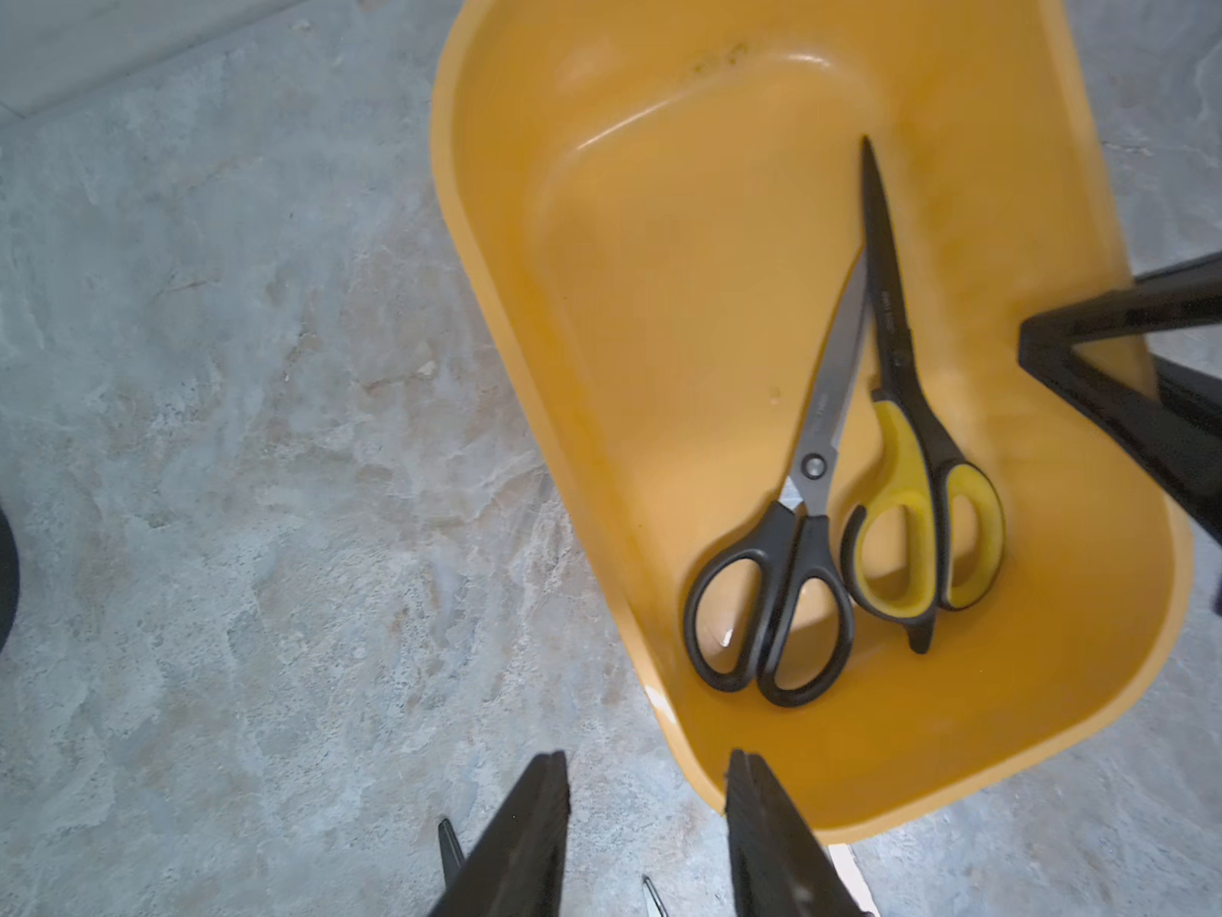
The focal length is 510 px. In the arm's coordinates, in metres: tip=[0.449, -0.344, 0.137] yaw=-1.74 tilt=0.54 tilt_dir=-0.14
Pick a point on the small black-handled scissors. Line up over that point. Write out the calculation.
Small black-handled scissors: pixel (785, 545)
Where the gripper would land: (662, 670)
Error right in the image ≈ 0.048 m
Error up in the image ≈ 0.028 m
Image right, in the arm's axes = (cos(yaw), sin(yaw)) = (cos(-1.74), sin(-1.74)) = (-0.168, -0.986)
Image up, in the arm's axes = (-sin(yaw), cos(yaw)) = (0.986, -0.168)
Move = error right * image right + error up * image up = 0.048 * (-0.168, -0.986) + 0.028 * (0.986, -0.168) = (0.020, -0.052) m
Target = tip + move = (0.449, -0.344) + (0.020, -0.052) = (0.469, -0.396) m
Distance to move = sqrt(0.020^2 + (-0.052)^2) = 0.056 m
Already lined up (within 0.02 m)? 0.056 >= 0.02, so no
